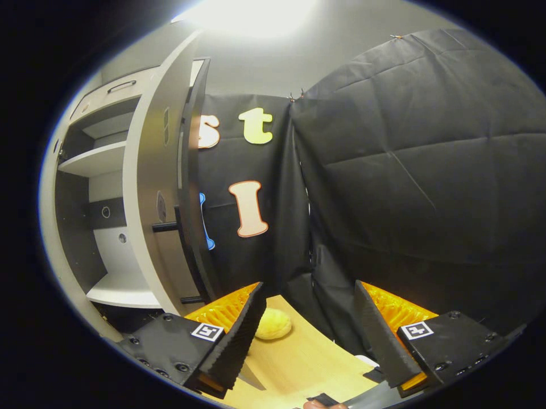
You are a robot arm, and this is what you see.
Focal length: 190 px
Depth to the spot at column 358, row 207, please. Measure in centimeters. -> 65.4cm
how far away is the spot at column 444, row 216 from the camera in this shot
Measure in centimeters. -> 33.3cm
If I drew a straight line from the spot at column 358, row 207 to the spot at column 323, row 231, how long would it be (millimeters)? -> 344mm
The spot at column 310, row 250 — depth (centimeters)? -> 101.0cm
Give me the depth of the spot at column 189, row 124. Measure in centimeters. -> 33.7cm
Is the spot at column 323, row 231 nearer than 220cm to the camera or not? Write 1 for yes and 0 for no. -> 1
